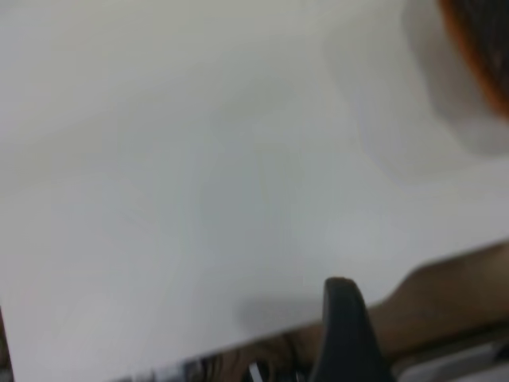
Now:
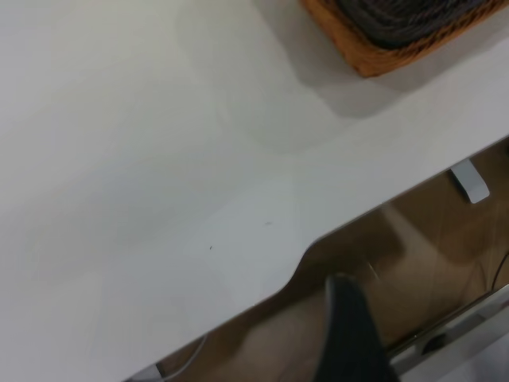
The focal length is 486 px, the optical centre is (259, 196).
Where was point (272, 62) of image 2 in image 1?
[411, 90]
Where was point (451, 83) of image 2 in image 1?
out of view
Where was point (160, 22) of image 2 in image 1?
[310, 38]
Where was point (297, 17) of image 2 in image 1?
[445, 46]
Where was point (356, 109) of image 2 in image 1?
[487, 149]
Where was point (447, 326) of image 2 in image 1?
out of view
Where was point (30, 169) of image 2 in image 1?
[184, 164]
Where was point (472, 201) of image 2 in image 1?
out of view
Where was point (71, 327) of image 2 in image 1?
[202, 302]
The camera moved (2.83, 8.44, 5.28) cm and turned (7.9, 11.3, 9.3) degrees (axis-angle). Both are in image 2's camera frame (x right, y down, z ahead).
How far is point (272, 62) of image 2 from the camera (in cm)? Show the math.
Match in image 1: (411, 90)
Lens distortion: small
Without the rotation = (411, 90) rotated by (-7.9, -11.3, -9.3) degrees = (296, 147)
Parallax in y = 147 - 62 = 85 px
Pixels from centre = 147 - 196 = -49 px
Depth = (focal length * move down - pixels from centre * move ahead) / parallax = (486 * 8.44 - (-49) * 5.28) / 85 = (4101.84 - (-258.72)) / 85 = 4360.56 / 85 = 51.3 cm
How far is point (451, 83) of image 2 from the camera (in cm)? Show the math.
Match in image 1: out of view, so can't triangulate
Depth ~ 51.3 cm
